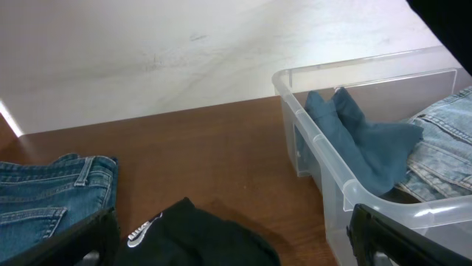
Looking down the gripper's axis, the fingertips are behind the blue cloth located at (374, 145) by 187 mm.
To touch the black garment located at (189, 239), the robot must shift its gripper 47 mm left, 127 mm down and 97 mm forward.
Moving straight along its axis, the tool tip reaches the level of the denim located at (54, 193) after 190 mm.
Measured sideways from the fingers, the position of the denim located at (54, 193) is 254 mm left.
Seen from the gripper's frame, the fingertips reach the white logo by moving 97 mm left, 121 mm down and 94 mm forward.
